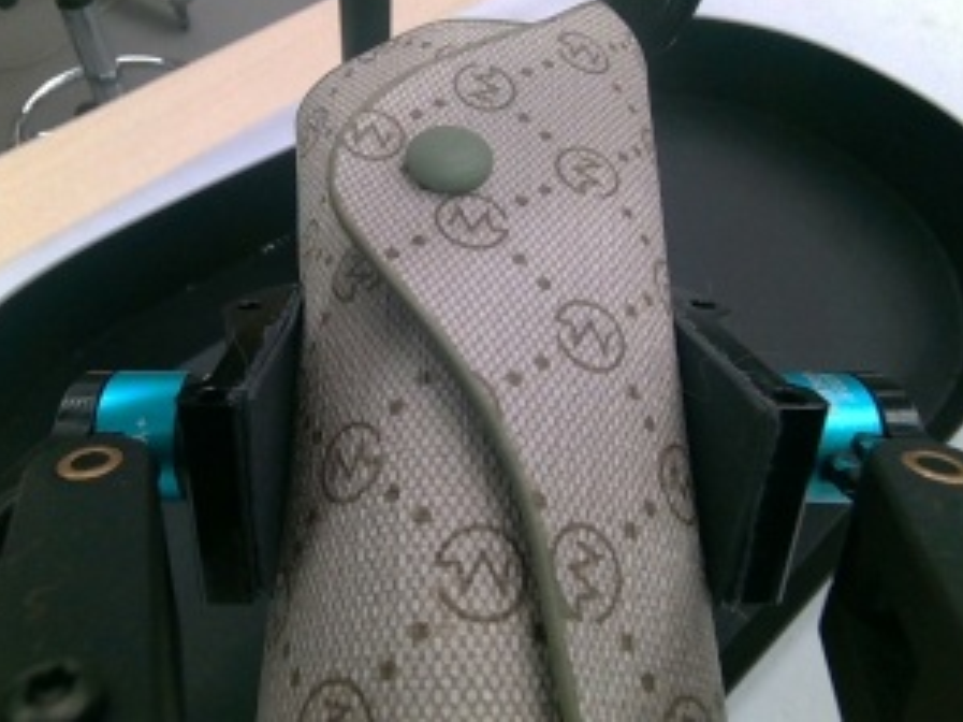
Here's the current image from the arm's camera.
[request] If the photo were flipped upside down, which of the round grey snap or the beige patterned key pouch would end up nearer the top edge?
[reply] The beige patterned key pouch.
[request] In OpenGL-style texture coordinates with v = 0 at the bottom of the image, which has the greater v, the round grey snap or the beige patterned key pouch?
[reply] The round grey snap.
